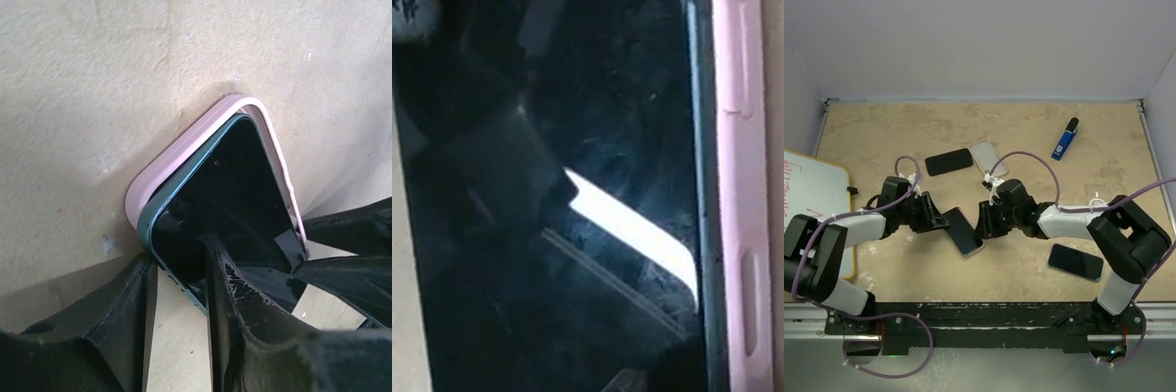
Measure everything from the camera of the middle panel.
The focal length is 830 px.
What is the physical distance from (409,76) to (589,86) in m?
0.048

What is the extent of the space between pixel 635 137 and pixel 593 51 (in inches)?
0.66

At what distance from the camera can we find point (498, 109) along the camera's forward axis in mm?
168

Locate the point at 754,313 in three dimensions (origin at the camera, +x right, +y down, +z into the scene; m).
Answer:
(0.029, 0.021, 0.142)

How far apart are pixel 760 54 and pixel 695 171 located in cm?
2.2

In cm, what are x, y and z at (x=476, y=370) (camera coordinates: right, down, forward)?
(-2.4, 3.9, 18.6)

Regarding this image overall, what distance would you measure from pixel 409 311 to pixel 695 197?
0.108 m

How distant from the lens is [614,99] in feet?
0.490

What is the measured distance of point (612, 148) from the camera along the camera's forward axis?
0.496 ft

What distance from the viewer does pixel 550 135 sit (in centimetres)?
16.0

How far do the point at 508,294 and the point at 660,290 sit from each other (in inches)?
1.55

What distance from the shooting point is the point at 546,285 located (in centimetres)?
16.7

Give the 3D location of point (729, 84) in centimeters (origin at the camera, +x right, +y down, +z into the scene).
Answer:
(2.4, -1.8, 13.6)

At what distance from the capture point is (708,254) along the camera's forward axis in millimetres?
141

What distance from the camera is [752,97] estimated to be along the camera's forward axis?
13.9 centimetres

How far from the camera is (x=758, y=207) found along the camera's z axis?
142mm

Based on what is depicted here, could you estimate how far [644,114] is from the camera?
0.477ft
